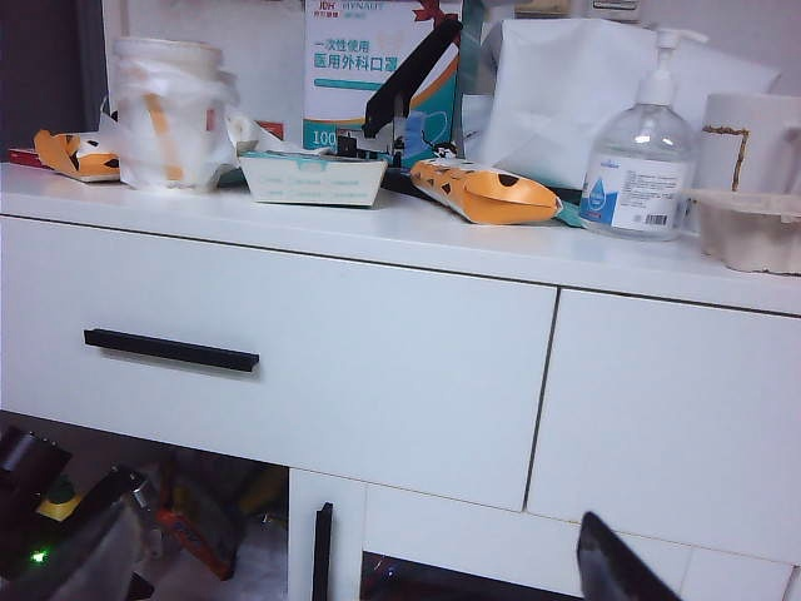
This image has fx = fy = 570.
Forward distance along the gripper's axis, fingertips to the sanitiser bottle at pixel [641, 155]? Looks like 38.3 centimetres.
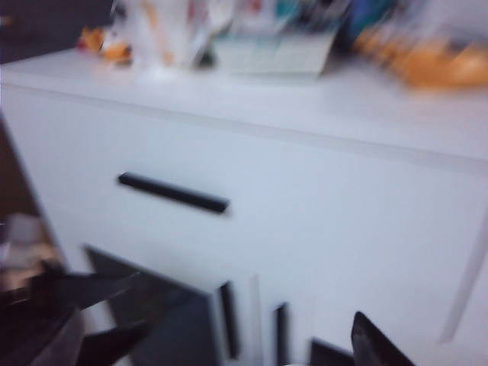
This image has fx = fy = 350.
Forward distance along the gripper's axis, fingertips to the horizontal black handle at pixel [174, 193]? Looks like 25.9 centimetres.
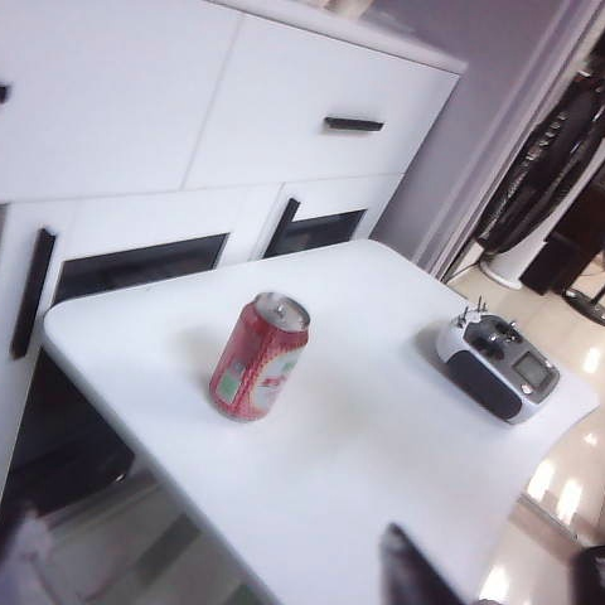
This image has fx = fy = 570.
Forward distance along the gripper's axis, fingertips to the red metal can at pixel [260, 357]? Looks like 34.0 centimetres.
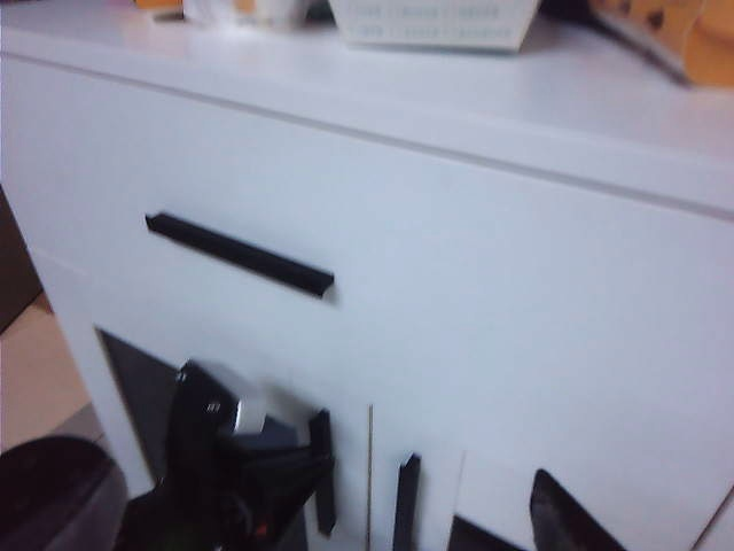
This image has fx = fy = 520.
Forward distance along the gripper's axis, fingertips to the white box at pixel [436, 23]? Looks like 26.5 centimetres.
